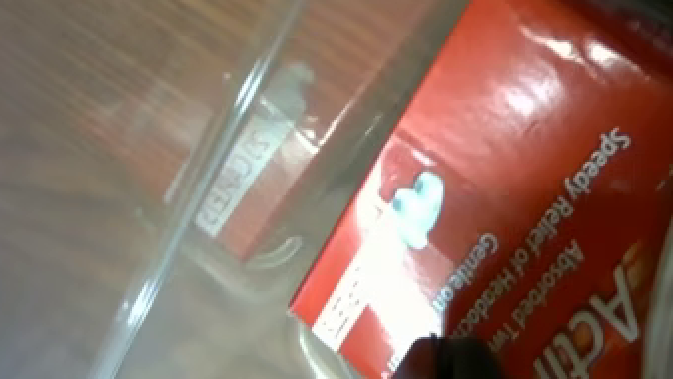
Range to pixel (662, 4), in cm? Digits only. 8.7
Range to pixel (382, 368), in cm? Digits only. 10.5
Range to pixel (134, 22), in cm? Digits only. 15.6
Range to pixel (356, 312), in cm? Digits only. 10.5
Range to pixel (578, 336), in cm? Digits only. 8.6
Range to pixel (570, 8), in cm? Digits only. 7.4
